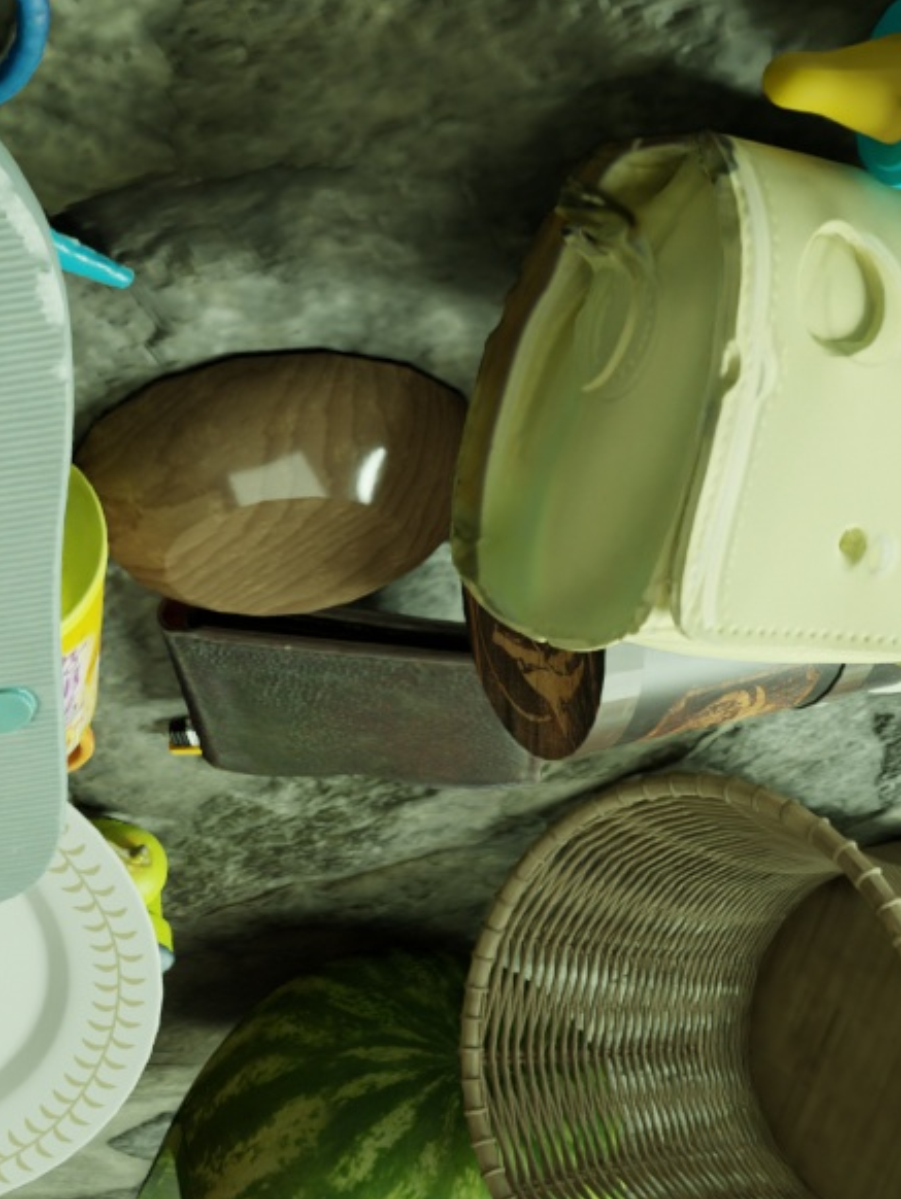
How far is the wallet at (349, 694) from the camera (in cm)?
61.1
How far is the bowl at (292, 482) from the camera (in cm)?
52.6
